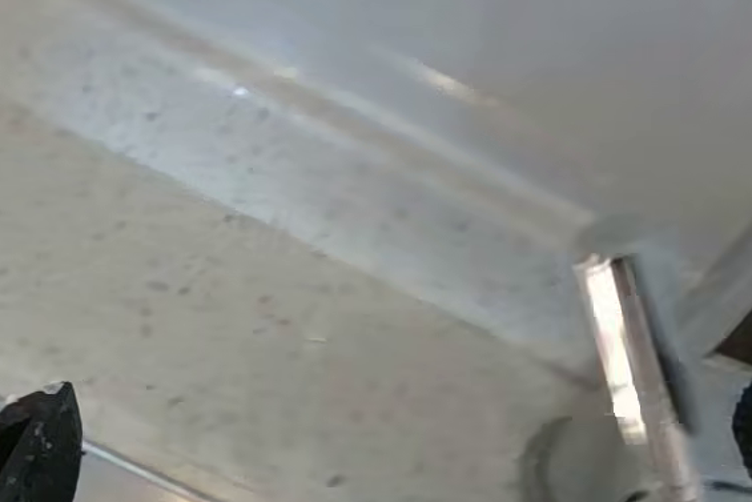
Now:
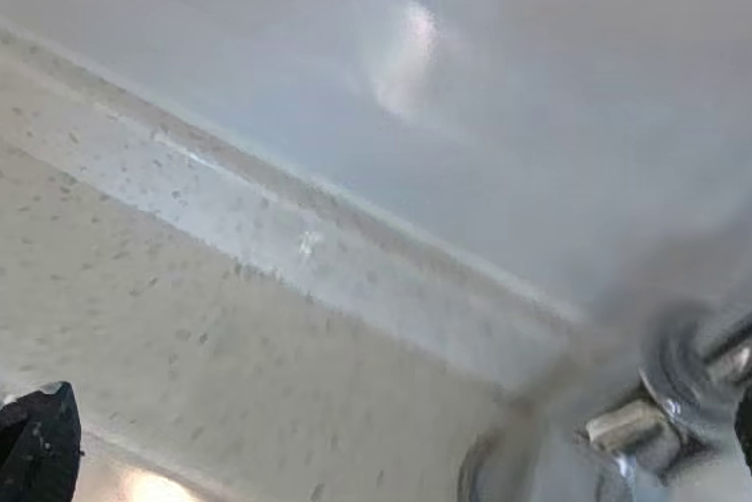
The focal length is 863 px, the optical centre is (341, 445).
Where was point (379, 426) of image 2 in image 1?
[416, 402]
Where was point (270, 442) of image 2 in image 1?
[272, 417]
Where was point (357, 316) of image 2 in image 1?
[381, 271]
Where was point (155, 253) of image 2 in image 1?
[125, 194]
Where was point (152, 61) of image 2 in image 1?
out of view
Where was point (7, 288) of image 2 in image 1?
out of view
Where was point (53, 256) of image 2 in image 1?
out of view
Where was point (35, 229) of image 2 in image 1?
out of view
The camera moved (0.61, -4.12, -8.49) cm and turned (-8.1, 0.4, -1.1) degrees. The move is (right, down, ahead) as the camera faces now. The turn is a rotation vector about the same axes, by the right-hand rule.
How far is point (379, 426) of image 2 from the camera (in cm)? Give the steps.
Same point in image 1: (416, 402)
Lens distortion: small
Corrected for the turn = (416, 402) rotated by (8.1, -0.4, 1.1) degrees = (413, 279)
Parallax in y = 279 − 426 = -147 px
Pixels from centre = 279 − 445 = -166 px
Depth = (focal length × move down − pixels from centre × move ahead) / parallax = (863 × (-4.12) − (-166) × (-8.49)) / (-147) = (-3555.56 − 1409.34) / (-147) = -4964.9 / (-147) = 33.8 cm
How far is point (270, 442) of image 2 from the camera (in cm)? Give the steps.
Same point in image 1: (272, 417)
Lens distortion: small
Corrected for the turn = (272, 417) rotated by (8.1, -0.4, 1.1) degrees = (267, 292)
Parallax in y = 292 − 442 = -150 px
Pixels from centre = 292 − 445 = -153 px
Depth = (focal length × move down − pixels from centre × move ahead) / parallax = (863 × (-4.12) − (-153) × (-8.49)) / (-150) = (-3555.56 − 1298.97) / (-150) = -4854.53 / (-150) = 32.4 cm
